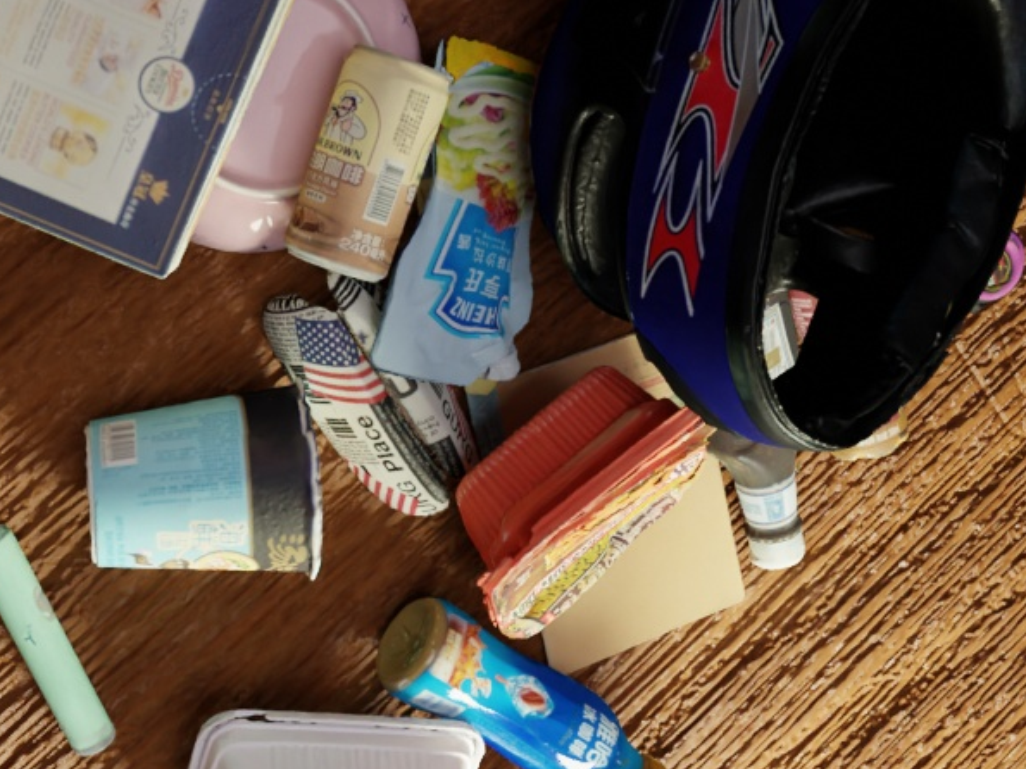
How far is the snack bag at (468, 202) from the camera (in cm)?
89.6
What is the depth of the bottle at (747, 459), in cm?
102.0
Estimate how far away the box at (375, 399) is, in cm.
91.2
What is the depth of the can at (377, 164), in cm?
83.6
